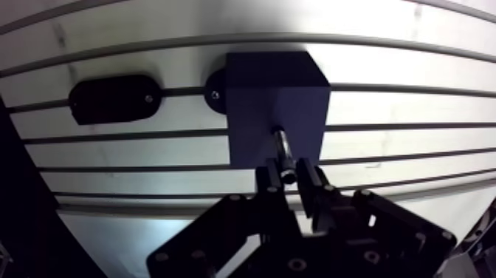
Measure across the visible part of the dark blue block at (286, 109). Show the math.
Real size ≈ 7.5 cm
Opposite edges: (225, 110), (328, 109)
Size in the image = √((328 − 225)² + (110 − 109)²) = 103 px
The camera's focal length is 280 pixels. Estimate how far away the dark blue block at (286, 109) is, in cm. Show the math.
Depth = focal length × real size ÷ size in the image = 280 × 7.5 ÷ 103 = 20.4 cm
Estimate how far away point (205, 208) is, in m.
0.375
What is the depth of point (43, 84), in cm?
25.3
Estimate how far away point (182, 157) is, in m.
0.318
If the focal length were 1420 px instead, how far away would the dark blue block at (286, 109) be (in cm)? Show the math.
Depth = focal length × real size ÷ size in the image = 1420 × 7.5 ÷ 103 = 103.4 cm
